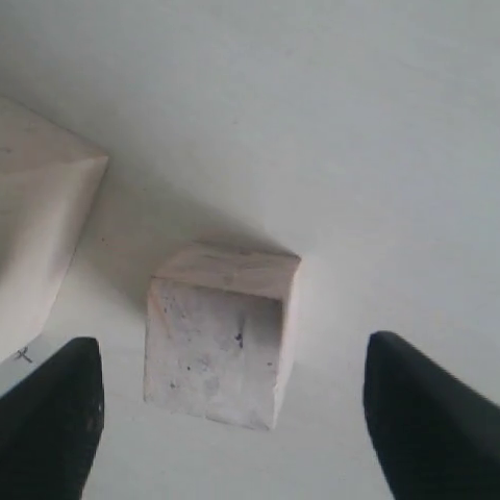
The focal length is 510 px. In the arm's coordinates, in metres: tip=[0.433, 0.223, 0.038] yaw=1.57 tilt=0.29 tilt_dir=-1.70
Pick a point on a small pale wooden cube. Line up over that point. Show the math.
Small pale wooden cube: pixel (219, 328)
Going straight down, the gripper lands at: (250, 337)
Error right in the picture ~ -0.009 m
Error up in the picture ~ 0.001 m
Picture right, in the arm's axes = (cos(yaw), sin(yaw)) = (cos(1.57), sin(1.57)) = (0.001, 1.000)
Picture up, in the arm's axes = (-sin(yaw), cos(yaw)) = (-1.000, 0.001)
Move = error right * picture right + error up * picture up = -0.009 * (0.001, 1.000) + 0.001 * (-1.000, 0.001) = (-0.001, -0.009) m
New position = tip + move = (0.433, 0.223) + (-0.001, -0.009) = (0.432, 0.214) m
Distance to move = sqrt((-0.001)**2 + (-0.009)**2) = 0.009 m
Already lined up (within 0.02 m)? 0.009 < 0.02, so yes
